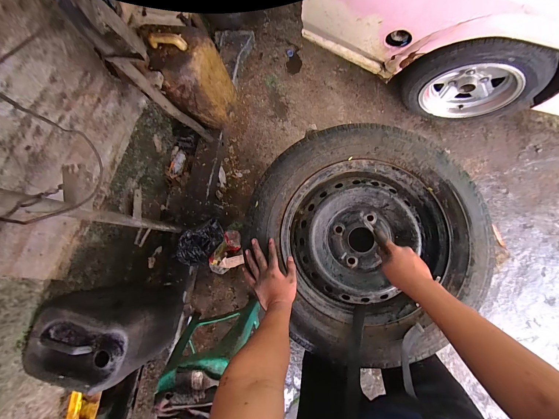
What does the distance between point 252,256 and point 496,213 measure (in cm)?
128.2

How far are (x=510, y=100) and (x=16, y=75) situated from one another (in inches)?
63.43

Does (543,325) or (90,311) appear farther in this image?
(543,325)

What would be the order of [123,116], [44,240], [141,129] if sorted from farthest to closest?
[141,129] > [123,116] > [44,240]

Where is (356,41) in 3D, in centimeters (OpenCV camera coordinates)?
(29.1, -63.7, 94.9)

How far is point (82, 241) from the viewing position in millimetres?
845

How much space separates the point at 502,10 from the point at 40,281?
5.031 ft

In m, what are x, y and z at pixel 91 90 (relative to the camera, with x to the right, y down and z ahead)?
(-0.575, -0.363, 0.768)

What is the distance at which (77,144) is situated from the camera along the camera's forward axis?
2.449 feet

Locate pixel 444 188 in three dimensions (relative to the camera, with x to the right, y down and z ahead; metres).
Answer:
(0.375, -0.048, 0.568)

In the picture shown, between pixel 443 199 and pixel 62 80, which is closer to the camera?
pixel 443 199

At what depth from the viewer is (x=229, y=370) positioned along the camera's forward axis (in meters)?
0.341

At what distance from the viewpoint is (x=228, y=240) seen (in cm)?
120.2

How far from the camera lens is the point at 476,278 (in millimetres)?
535

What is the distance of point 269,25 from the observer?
1.350m

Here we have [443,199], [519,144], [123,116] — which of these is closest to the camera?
[443,199]

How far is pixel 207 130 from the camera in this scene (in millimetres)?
1120

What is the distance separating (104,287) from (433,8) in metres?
1.485

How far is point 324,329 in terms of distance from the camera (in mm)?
564

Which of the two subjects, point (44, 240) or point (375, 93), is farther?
point (375, 93)

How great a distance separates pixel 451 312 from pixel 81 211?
2.630 ft

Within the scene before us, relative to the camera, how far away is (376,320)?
0.572 meters

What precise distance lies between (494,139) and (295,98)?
1038 millimetres
